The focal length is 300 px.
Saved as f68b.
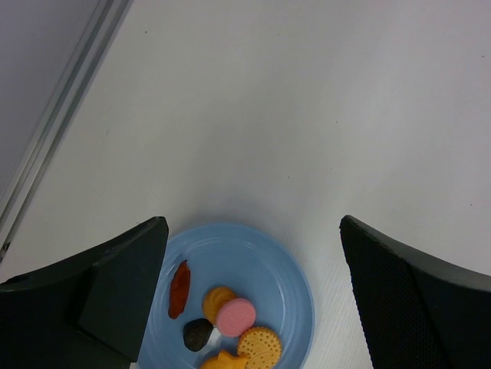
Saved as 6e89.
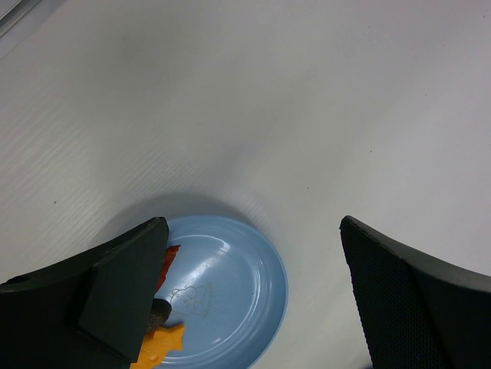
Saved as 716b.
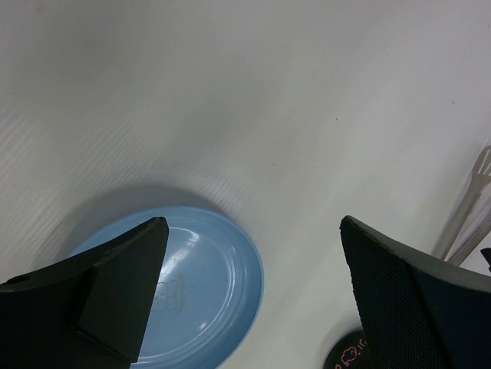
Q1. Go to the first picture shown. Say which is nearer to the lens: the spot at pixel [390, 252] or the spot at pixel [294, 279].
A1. Looks like the spot at pixel [390, 252].

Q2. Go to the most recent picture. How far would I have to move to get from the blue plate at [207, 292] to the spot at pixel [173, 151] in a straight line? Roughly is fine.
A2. About 15 cm apart.

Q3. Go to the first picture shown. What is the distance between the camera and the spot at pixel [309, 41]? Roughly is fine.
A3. It's roughly 38 cm from the lens.

